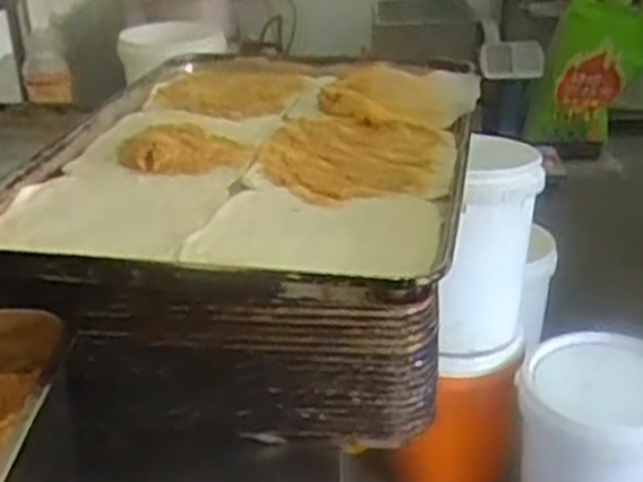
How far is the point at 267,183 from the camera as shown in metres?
0.77

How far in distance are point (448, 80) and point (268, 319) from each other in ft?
1.26

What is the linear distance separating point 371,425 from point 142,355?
0.675 ft

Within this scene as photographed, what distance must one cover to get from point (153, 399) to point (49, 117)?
45.8 cm

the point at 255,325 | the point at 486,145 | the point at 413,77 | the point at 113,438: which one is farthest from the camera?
the point at 486,145

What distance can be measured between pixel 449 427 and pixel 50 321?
119.1cm

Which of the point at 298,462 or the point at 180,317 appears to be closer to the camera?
the point at 180,317

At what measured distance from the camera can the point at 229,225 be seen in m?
0.69

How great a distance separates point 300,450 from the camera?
30.11 inches

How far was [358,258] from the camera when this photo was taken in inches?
26.30

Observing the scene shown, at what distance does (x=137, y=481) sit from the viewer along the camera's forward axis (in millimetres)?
785

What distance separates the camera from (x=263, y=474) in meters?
0.78

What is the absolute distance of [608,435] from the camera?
1.58 m

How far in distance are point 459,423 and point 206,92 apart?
96.7cm

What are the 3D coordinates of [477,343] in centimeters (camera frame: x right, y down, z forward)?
(39.2, 25.8, 214.6)

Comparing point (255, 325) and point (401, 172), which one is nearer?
point (255, 325)

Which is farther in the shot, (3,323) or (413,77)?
(413,77)

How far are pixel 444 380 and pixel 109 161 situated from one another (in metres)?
0.96

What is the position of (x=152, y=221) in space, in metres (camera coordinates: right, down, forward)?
(-0.140, -0.016, 0.704)

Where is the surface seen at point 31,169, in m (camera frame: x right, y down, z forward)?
(-0.267, -0.066, 0.783)

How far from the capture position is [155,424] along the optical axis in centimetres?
75.9

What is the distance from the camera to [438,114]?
0.89 m

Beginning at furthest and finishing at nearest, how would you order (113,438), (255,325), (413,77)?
(413,77) → (113,438) → (255,325)
